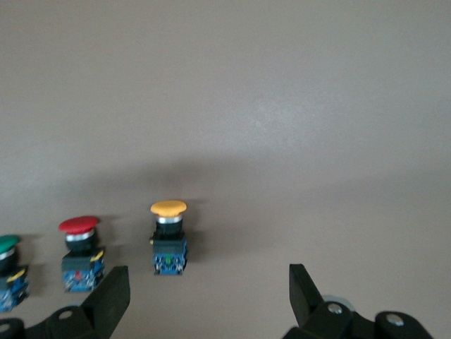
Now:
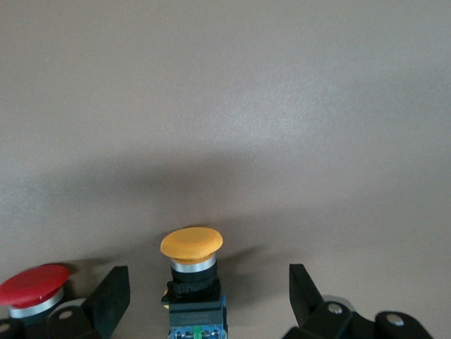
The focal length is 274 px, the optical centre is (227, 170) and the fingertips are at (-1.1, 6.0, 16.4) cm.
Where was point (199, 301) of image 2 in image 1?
[170, 239]
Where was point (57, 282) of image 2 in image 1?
[91, 225]
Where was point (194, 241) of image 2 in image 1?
[170, 206]
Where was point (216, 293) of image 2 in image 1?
[180, 236]
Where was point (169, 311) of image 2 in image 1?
[153, 245]
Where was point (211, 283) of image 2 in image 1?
[178, 230]
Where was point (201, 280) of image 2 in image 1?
[172, 228]
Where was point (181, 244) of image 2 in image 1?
[162, 207]
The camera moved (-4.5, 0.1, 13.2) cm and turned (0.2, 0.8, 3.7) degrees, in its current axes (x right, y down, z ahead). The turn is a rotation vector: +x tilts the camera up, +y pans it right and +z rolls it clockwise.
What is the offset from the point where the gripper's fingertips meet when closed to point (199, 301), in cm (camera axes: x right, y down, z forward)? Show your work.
In image 1: (170, 239)
Lens distortion: small
Without the rotation = (170, 239) rotated by (-0.2, -0.8, -3.7) degrees = (171, 244)
Parallax in y = 244 - 301 = -57 px
Pixels from centre = 244 - 170 = 74 px
Depth = (focal length * move down - pixels from centre * move ahead) / parallax = (274 * 0.1 - 74 * 13.2) / (-57) = (27.4 - 976.8) / (-57) = -949.4 / (-57) = 16.7 cm
Right of the camera = (x - centre x) * depth / focal length = (199 - 227) * 16.7 / 274 = -1.7 cm
Down from the camera = (y - centre y) * depth / focal length = (301 - 170) * 16.7 / 274 = 8.0 cm
Offset = (right, down, depth) - fingertips = (-1.7, 8.0, 16.7) - (-1.1, 6.0, 16.4) = (-0.6, 2.0, 0.3) cm
Would the fingertips close on that exact spot? no
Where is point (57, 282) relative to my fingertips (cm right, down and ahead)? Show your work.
In image 1: (91, 225)
Lens distortion: small
Without the rotation = (91, 225) rotated by (-0.2, -0.8, -3.7) degrees = (90, 235)
Parallax in y = 235 - 282 = -47 px
Pixels from centre = 235 - 170 = 65 px
Depth = (focal length * move down - pixels from centre * move ahead) / parallax = (274 * 0.1 - 65 * 13.2) / (-47) = (27.4 - 858) / (-47) = -830.6 / (-47) = 17.7 cm
Right of the camera = (x - centre x) * depth / focal length = (57 - 227) * 17.7 / 274 = -11.0 cm
Down from the camera = (y - centre y) * depth / focal length = (282 - 170) * 17.7 / 274 = 7.2 cm
Offset = (right, down, depth) - fingertips = (-11.0, 7.2, 17.7) - (-1.1, 6.0, 16.4) = (-9.9, 1.2, 1.3) cm
Would the fingertips close on that exact spot? no
